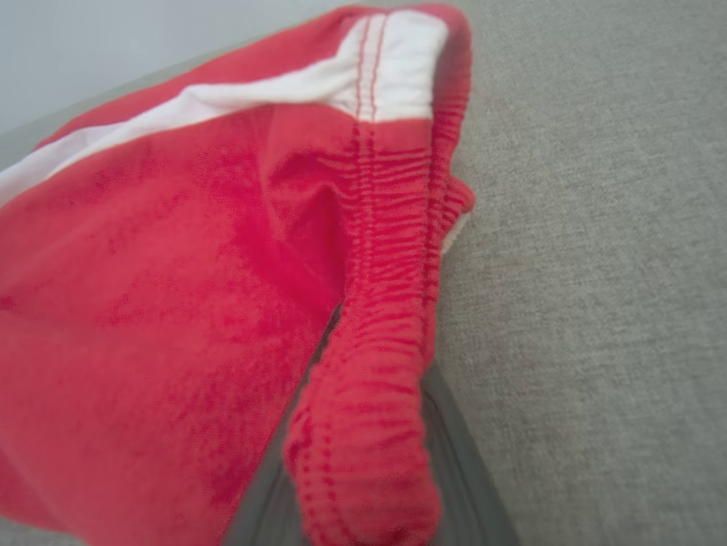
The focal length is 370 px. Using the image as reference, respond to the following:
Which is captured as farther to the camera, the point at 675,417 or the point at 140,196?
the point at 140,196

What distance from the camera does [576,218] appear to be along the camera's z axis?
9.8cm

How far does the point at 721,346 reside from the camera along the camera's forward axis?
7.3 cm

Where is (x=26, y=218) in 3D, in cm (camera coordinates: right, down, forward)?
(-11.8, -1.9, 13.5)

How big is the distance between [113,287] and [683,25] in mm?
212

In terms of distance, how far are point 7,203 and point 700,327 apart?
0.719ft

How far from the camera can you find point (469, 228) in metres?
0.105

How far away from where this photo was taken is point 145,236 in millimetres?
117

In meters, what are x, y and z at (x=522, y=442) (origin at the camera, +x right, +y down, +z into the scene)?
(0.034, 0.036, 0.075)

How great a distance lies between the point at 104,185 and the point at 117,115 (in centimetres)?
2.4

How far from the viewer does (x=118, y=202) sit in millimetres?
123

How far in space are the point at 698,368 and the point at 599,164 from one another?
0.199 ft

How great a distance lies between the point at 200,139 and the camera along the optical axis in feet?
0.364

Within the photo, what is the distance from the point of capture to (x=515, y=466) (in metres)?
0.073

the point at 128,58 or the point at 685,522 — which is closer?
the point at 685,522

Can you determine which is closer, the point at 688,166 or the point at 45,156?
the point at 688,166

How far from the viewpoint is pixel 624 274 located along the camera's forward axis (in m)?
0.086

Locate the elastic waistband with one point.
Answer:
(378, 363)
